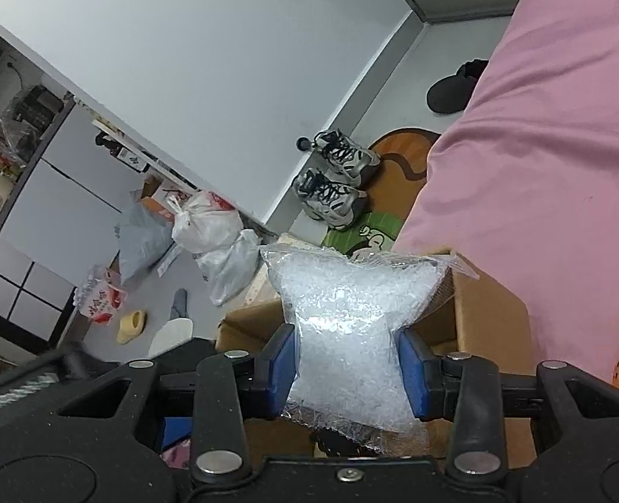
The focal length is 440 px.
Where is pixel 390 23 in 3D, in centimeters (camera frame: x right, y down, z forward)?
(24.6, -72.0, 124.6)

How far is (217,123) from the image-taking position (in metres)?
1.078

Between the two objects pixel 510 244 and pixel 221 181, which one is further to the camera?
pixel 221 181

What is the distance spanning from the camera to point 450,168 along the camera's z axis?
30.3 cm

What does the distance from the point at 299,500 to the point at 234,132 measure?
1.129m

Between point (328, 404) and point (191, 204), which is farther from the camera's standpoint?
point (191, 204)

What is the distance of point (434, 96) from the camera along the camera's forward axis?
99.6 centimetres

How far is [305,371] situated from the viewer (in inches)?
5.44

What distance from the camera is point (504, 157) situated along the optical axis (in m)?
0.267

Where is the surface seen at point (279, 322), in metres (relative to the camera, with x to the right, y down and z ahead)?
(-0.016, 0.038, 0.234)

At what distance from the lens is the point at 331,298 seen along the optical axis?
14.1cm

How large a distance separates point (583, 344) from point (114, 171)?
2146 millimetres

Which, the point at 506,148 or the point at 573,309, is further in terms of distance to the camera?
the point at 506,148

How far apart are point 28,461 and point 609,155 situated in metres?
0.274

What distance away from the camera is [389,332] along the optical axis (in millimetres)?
130

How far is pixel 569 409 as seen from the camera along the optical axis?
0.066m

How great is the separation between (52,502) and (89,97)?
3.509ft

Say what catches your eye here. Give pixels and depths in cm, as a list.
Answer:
- box (485,313): 15.2 cm
